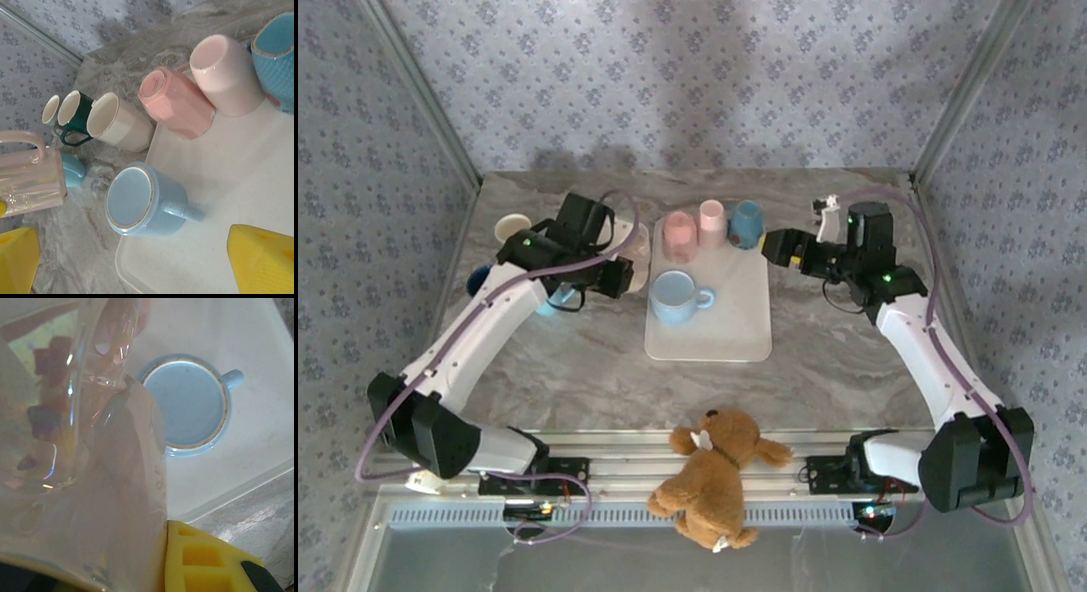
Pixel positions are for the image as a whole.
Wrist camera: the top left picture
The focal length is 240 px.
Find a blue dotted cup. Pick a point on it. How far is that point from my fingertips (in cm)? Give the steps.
Where the fingertips would meet: pixel (133, 238), depth ≈ 9.3 cm
Blue dotted cup: pixel (289, 51), depth ≈ 22.4 cm
Ahead = object depth - fingertip depth = 22.4 - 9.3 = 13.1 cm
Right of the fingertips ≈ 14.9 cm
Down from the fingertips ≈ -12.6 cm
Straight-line distance = √(ahead² + right² + down²) = √(13.1² + 14.9² + (-12.6)²) = 23.5 cm
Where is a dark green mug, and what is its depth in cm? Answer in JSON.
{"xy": [76, 119], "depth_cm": 49.6}
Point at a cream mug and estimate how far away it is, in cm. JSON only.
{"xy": [121, 125], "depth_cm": 39.4}
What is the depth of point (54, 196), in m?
0.321
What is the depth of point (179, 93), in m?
0.328
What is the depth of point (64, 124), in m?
0.508
